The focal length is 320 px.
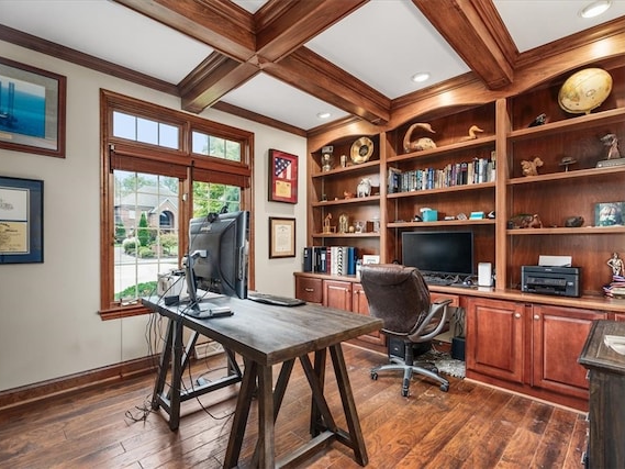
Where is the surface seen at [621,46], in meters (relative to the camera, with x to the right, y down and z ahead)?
(2.09, -1.27, 2.19)

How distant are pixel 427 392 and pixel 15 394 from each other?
9.92 feet

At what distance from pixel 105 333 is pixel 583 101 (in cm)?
420

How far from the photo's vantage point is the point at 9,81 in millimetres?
2245

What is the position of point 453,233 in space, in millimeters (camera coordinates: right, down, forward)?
(1366, -12, 3132)

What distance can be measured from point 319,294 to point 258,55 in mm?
2637

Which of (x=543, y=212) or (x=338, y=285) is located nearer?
(x=543, y=212)

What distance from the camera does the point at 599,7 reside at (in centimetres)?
203

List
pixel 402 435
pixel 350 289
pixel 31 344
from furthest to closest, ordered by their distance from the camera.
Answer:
pixel 350 289
pixel 31 344
pixel 402 435

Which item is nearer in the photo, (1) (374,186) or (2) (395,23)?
(2) (395,23)

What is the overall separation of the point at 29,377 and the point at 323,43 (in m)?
3.30

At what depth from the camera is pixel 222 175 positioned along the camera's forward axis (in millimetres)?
3490

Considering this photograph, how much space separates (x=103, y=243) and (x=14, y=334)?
845 mm

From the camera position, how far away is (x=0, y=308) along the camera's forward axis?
2214 millimetres

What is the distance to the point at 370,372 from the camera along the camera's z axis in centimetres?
285

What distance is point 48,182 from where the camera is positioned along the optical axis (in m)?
2.40

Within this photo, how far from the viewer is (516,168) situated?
291 cm

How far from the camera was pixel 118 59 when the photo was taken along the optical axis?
103 inches

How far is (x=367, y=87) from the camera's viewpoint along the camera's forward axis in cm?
313

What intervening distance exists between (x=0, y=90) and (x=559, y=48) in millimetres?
4058

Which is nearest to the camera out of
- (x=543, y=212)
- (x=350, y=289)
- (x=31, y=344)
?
(x=31, y=344)

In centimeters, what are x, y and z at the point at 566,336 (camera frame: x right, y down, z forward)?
(176, 71, 224)
